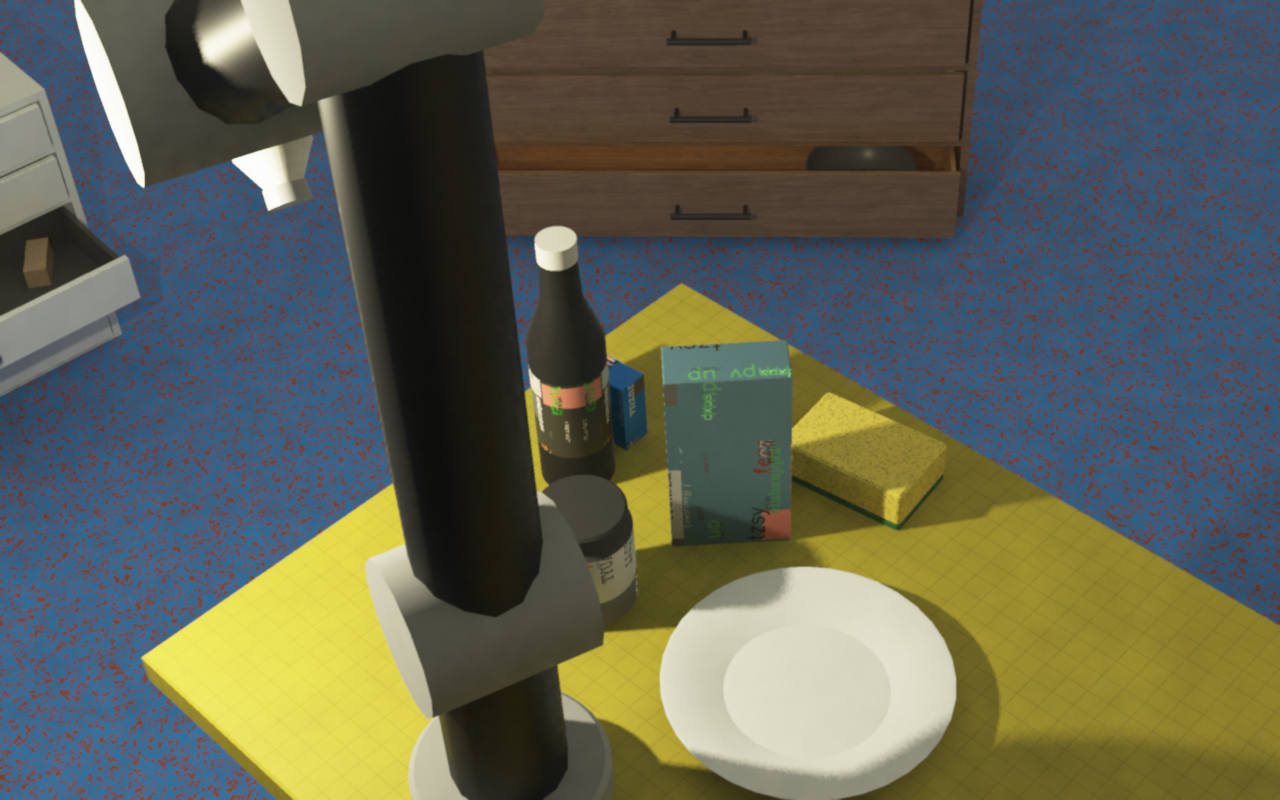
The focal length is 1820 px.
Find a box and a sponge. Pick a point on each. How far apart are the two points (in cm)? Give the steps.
Box: at (728, 442), depth ~ 132.1 cm
Sponge: at (865, 460), depth ~ 140.0 cm
Gap in the image plane ~ 11.0 cm
Depth gap = 140.0 - 132.1 = 7.9 cm
Total distance = sqrt(gap in the image plane**2 + depth gap**2) = sqrt(11.0**2 + 7.9**2) = 13.5 cm
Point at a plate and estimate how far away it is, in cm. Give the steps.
Position in the image: (808, 683)
Edge pixels: (660, 683), (955, 683)
Apparent size = 955 - 660 = 295 px
Actual size ~ 20.5 cm
Distance from the camera = focal length * actual size / apparent size = 1820 * 20.5 / 295 = 126.5 cm
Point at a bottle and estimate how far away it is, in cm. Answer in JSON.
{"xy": [568, 367], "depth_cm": 135.1}
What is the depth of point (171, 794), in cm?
238.7
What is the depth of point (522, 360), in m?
2.987
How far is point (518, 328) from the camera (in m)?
3.047
